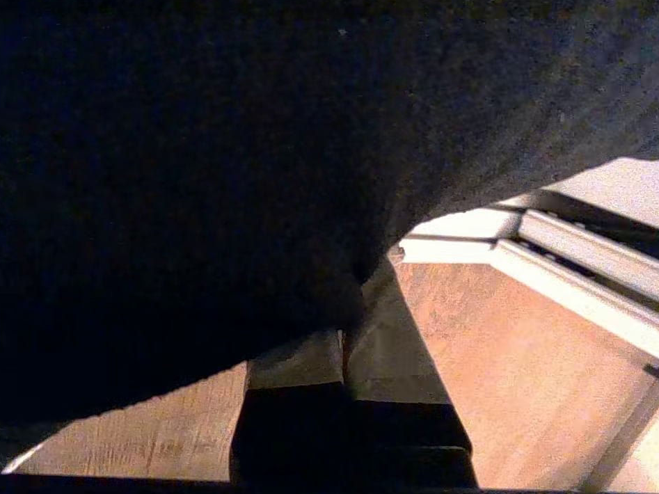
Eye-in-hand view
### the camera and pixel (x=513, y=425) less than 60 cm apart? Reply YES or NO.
NO

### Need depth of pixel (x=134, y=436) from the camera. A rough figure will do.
46 cm

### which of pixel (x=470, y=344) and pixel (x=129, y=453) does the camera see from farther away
pixel (x=470, y=344)

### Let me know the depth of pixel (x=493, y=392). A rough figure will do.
103 cm

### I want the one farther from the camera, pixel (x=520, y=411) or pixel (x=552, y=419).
pixel (x=552, y=419)

